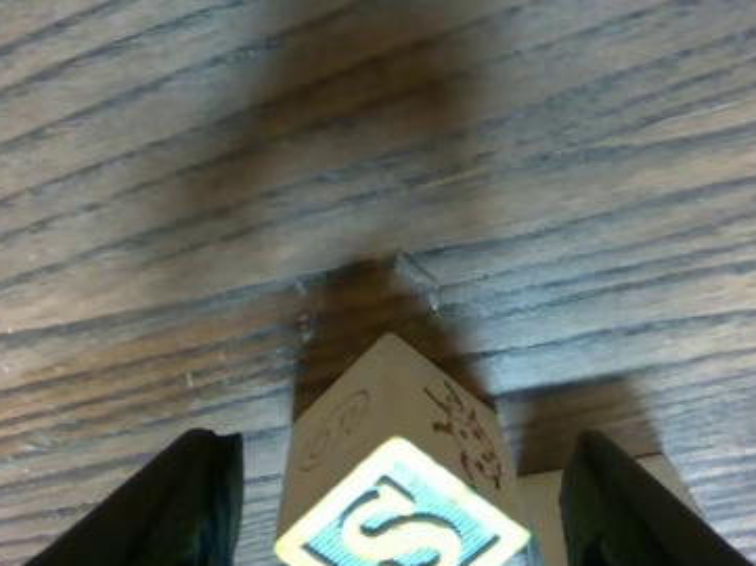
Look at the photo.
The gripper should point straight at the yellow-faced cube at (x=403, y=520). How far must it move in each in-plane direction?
right by 0.5 cm / down by 1.5 cm
